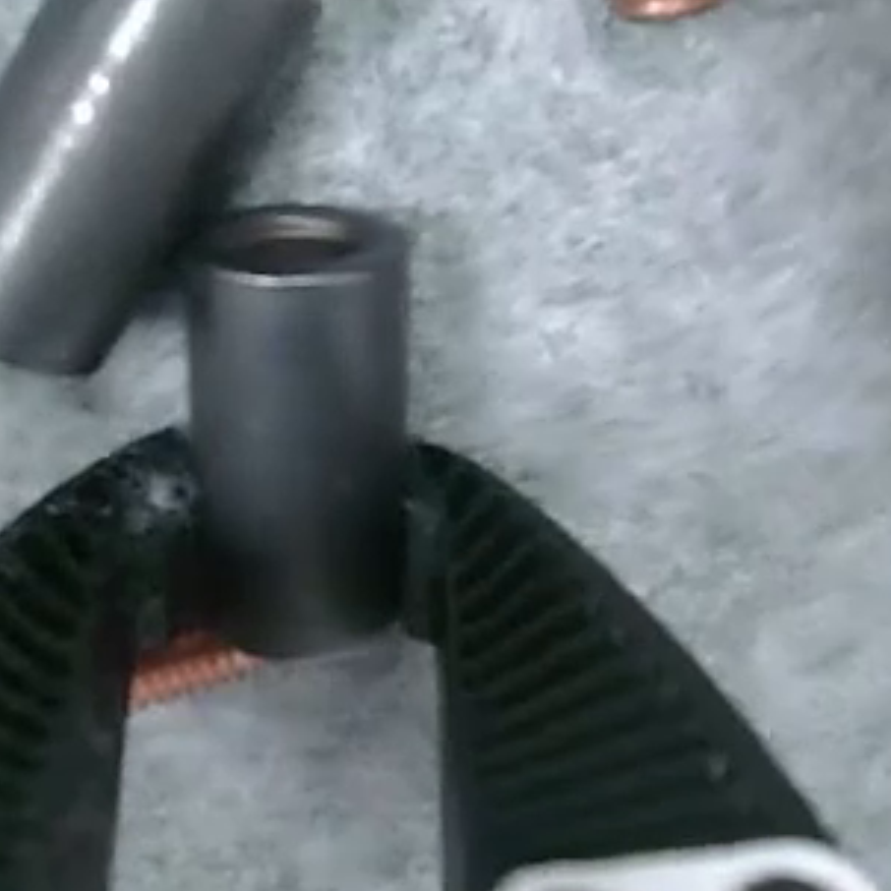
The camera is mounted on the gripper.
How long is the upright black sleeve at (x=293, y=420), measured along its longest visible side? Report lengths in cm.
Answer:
3.6 cm
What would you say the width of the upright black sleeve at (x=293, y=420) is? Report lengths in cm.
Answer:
1.7 cm
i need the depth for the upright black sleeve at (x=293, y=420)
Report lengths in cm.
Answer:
10.0 cm
